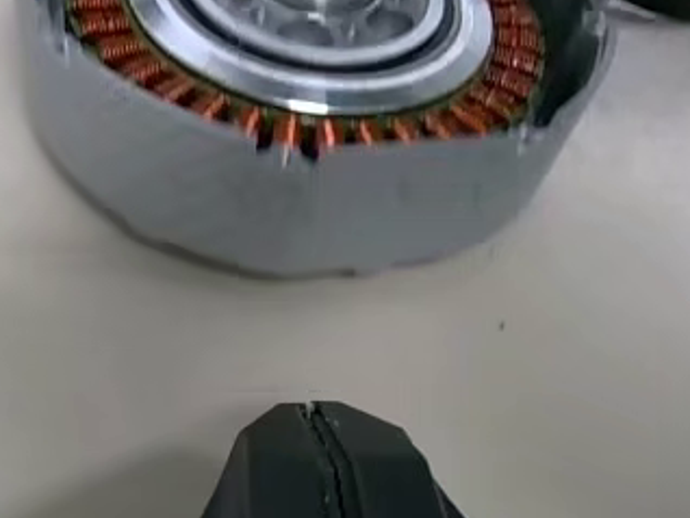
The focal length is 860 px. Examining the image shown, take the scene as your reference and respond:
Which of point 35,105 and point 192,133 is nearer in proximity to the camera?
point 192,133

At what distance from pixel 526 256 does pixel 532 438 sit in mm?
36

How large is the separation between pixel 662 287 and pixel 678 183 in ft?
0.091

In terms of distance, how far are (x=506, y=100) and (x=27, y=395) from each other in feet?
0.273

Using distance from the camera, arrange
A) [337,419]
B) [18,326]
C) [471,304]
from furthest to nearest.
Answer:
[471,304] > [18,326] > [337,419]

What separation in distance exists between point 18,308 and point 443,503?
72 millimetres

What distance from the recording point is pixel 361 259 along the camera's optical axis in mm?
129

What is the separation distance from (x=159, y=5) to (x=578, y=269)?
3.11 inches

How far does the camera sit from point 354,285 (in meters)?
0.135

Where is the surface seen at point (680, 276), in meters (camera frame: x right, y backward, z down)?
(0.056, -0.152, 0.003)

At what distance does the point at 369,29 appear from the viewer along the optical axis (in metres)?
0.139

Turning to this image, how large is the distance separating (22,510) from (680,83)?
0.155 meters

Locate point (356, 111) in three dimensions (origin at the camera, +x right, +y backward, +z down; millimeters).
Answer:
(1, -127, -21)

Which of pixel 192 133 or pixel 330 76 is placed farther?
pixel 330 76

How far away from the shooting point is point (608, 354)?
0.137 meters

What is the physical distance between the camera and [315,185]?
113 millimetres

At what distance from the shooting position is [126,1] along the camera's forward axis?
13.3 centimetres

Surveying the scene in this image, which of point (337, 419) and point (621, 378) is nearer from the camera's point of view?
point (337, 419)

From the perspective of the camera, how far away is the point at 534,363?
0.435ft

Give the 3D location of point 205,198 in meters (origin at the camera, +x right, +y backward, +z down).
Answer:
(-0.019, -0.116, -0.008)

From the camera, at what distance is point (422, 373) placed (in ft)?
0.416

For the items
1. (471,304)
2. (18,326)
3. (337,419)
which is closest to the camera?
(337,419)

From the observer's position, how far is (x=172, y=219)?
0.397 ft
